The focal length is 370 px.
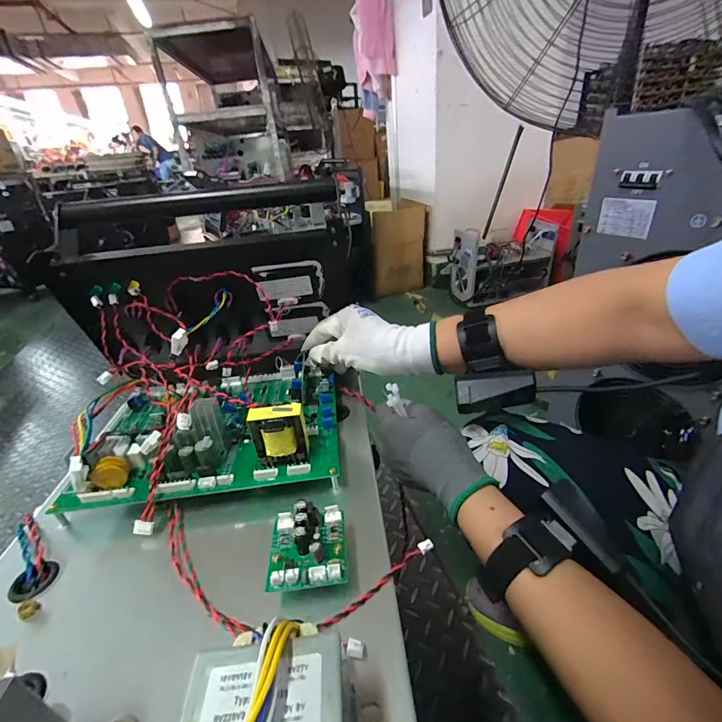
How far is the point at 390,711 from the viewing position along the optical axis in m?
0.20

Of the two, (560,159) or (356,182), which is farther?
(560,159)

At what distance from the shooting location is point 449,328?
1.231ft

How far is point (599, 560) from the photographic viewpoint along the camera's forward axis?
10.69 inches

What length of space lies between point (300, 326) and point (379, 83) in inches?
84.07

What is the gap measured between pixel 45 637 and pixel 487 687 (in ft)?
1.78

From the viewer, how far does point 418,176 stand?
2.00 meters

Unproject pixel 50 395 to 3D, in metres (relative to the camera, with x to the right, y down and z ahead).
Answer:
(-1.149, 0.126, 1.386)

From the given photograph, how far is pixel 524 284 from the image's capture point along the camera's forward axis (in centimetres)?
173.2

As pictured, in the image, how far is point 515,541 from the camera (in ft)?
0.88

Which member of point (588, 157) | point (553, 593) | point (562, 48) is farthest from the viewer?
point (588, 157)

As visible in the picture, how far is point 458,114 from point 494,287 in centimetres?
84.7

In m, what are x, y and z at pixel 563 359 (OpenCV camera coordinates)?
(0.181, -0.002, 0.334)

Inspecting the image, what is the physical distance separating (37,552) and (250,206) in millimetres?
380

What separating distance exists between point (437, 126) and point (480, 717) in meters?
2.07

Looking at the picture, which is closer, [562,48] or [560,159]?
[562,48]

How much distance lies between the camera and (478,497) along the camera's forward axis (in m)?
0.29

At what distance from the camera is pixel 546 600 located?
0.797ft

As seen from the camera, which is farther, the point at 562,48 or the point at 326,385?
the point at 562,48

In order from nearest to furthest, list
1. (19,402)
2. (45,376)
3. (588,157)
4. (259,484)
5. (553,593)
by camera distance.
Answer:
(553,593) → (259,484) → (19,402) → (45,376) → (588,157)

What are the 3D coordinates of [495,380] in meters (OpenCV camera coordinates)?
(0.122, 0.018, 0.340)

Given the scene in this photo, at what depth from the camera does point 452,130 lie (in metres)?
1.82
